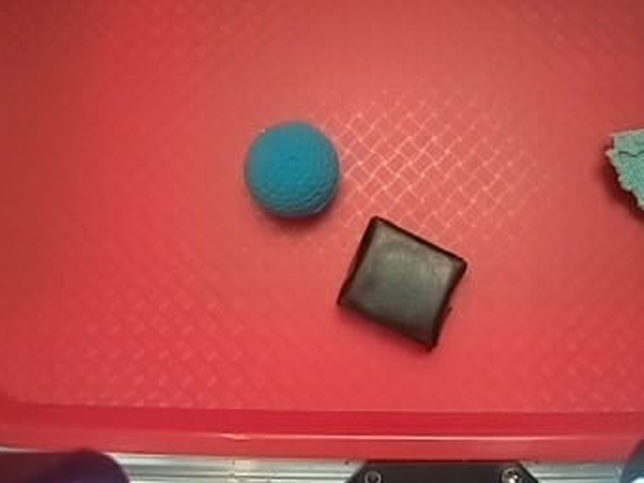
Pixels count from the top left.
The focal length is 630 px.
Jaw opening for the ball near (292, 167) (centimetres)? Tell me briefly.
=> Somewhere near 4.0 cm.
